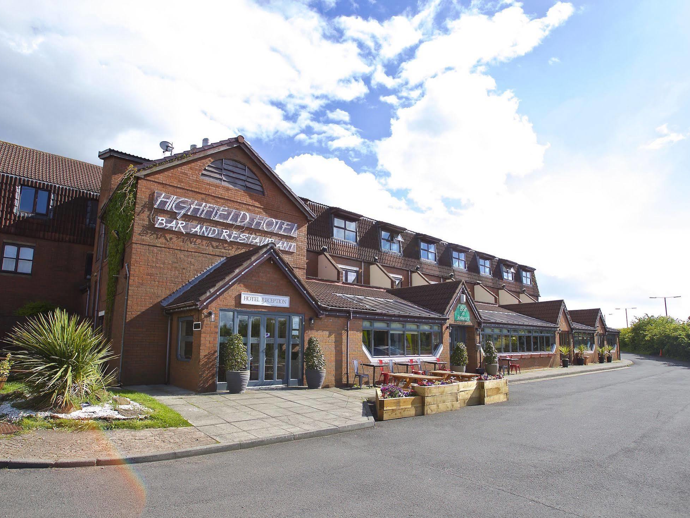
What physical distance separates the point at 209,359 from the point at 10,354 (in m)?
4.79

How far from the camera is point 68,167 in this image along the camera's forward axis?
1017 inches

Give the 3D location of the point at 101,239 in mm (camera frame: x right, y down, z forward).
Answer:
(-10725, -877, 19270)

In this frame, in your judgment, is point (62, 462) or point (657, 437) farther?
point (657, 437)

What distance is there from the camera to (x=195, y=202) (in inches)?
645

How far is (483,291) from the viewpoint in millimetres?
36507

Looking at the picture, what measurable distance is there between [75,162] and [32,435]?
23851 mm

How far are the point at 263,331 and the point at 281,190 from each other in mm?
7068

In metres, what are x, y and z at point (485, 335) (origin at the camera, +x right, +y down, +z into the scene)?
(7.92, 4.34, 24.51)

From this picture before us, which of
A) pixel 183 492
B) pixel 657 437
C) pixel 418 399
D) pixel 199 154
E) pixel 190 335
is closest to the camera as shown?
pixel 183 492

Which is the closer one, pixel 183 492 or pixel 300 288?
pixel 183 492

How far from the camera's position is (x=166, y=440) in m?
7.68

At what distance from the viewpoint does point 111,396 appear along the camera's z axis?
10.4 m

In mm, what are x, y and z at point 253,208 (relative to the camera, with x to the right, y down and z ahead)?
(-3786, -2073, 18018)

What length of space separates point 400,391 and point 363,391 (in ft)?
12.7

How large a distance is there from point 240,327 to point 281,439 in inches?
245

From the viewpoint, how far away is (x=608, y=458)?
7.46 meters

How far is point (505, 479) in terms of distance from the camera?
627 cm

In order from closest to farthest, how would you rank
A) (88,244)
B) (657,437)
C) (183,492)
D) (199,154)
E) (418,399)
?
(183,492) → (657,437) → (418,399) → (199,154) → (88,244)

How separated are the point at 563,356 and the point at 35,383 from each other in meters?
32.1

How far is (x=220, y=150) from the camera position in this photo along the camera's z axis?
17399 millimetres

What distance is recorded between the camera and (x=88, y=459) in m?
6.55
